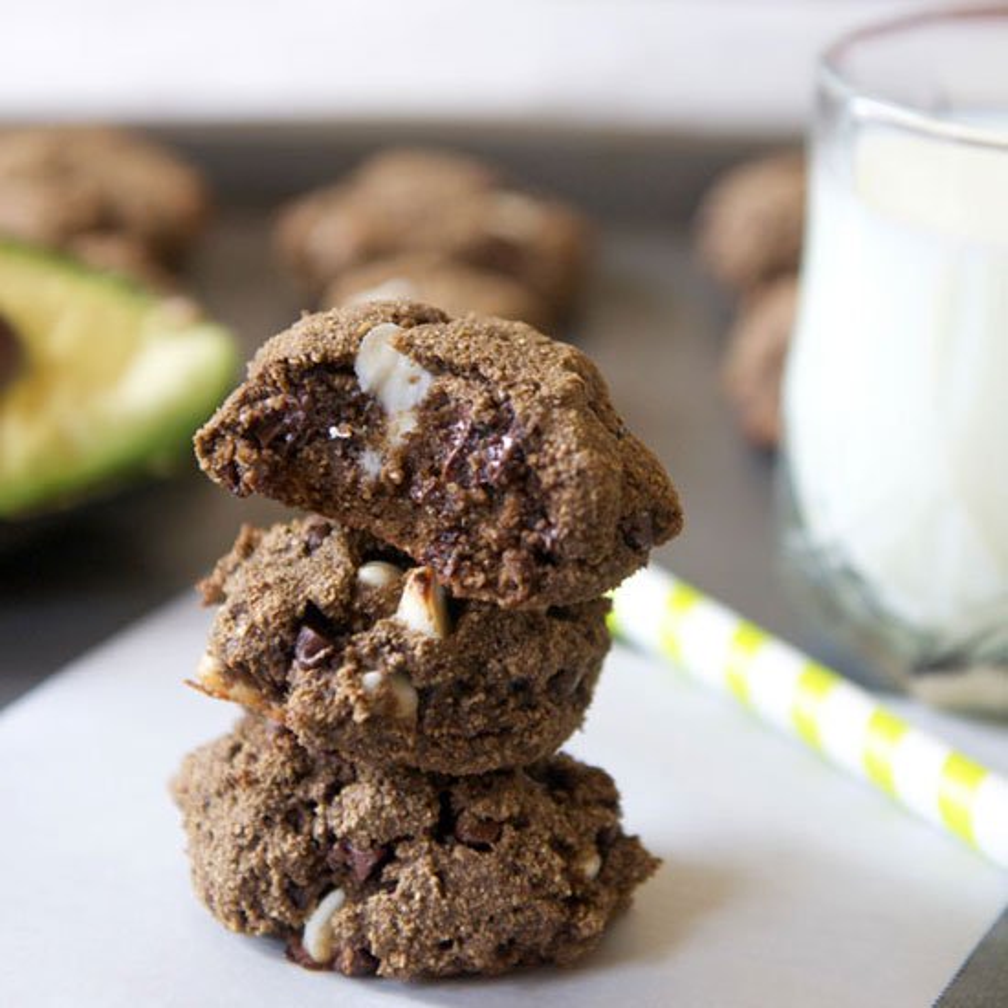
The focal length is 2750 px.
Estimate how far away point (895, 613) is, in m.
0.371
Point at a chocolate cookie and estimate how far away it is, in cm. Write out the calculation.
Location: (449, 449)
Edges: (244, 383), (680, 523)
Size in the image = sqrt((680 - 244)**2 + (523 - 383)**2) = 458 px
Real size ~ 4.6 cm
Depth = focal length * real size / size in the image = 2750 * 4.6 / 458 = 27.6 cm
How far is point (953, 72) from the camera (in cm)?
38.6
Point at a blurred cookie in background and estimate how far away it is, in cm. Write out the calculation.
Location: (435, 224)
Edges: (281, 213), (589, 242)
Size in the image = sqrt((589 - 281)**2 + (242 - 213)**2) = 309 px
Real size ~ 5.7 cm
Depth = focal length * real size / size in the image = 2750 * 5.7 / 309 = 50.7 cm
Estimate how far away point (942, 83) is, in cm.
38.5
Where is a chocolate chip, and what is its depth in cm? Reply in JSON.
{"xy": [358, 858], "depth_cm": 28.8}
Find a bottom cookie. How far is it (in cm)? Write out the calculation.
Location: (404, 856)
Edges: (187, 831), (649, 875)
Size in the image = sqrt((649 - 187)**2 + (875 - 831)**2) = 464 px
Real size ~ 4.9 cm
Depth = focal length * real size / size in the image = 2750 * 4.9 / 464 = 29.0 cm
